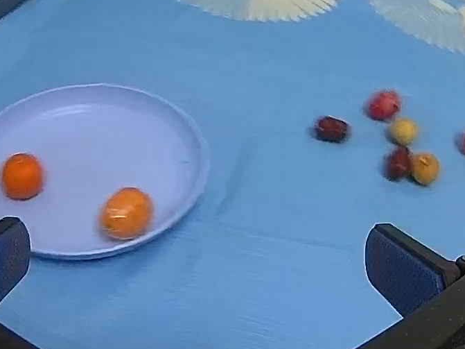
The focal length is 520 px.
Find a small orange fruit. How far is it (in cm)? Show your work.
Position in the image: (23, 175)
Edges: (22, 153), (22, 200)
Size in pixels = 200 - 153 = 47 px
True size ~ 3.7 cm
Depth = focal length * true size / size in pixels = 520 * 3.7 / 47 = 40.9 cm
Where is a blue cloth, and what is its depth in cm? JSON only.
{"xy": [258, 278], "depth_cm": 34.7}
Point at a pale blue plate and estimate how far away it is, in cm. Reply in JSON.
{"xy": [96, 140], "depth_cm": 44.8}
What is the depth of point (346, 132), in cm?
45.6
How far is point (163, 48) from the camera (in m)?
0.59
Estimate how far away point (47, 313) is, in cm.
31.6
